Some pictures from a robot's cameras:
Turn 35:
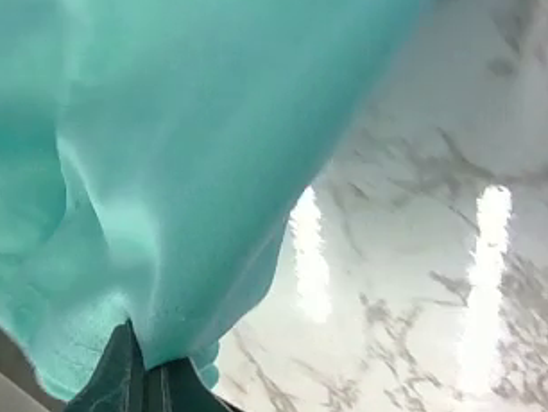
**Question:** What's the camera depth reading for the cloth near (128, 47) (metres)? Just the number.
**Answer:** 0.171

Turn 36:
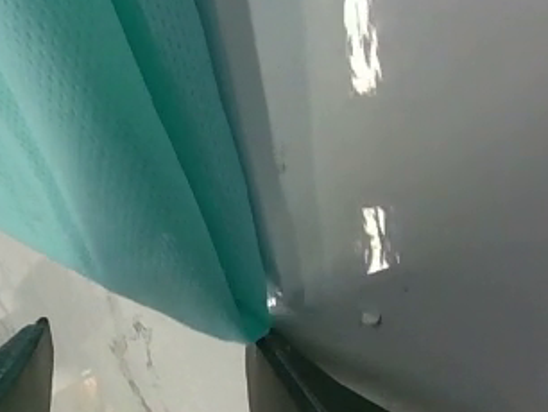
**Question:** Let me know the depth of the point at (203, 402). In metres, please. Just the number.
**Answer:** 0.202

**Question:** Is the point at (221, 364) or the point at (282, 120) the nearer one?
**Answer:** point at (282, 120)

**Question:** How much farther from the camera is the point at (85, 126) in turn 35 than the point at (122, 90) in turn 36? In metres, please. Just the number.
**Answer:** 0.060

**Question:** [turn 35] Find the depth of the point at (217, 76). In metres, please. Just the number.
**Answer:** 0.148

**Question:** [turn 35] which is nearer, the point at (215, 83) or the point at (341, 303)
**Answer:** point at (215, 83)

